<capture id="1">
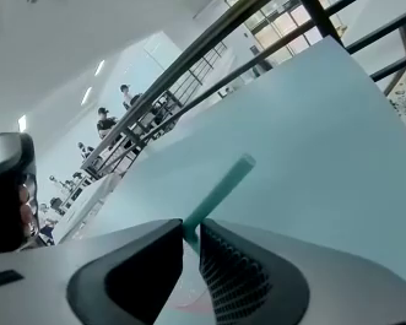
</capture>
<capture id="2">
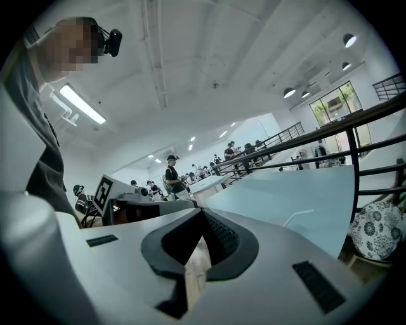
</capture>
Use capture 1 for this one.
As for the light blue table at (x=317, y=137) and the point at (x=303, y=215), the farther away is the light blue table at (x=317, y=137).
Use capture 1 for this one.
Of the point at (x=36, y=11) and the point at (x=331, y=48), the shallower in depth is the point at (x=331, y=48).
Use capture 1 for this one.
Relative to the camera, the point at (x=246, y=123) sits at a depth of 21 in.
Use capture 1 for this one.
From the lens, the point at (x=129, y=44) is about 148 in away.
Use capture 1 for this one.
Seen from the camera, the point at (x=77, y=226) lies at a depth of 55 in.
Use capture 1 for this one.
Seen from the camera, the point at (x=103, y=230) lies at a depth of 29 in.
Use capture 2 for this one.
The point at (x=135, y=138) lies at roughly 105 in from the camera.
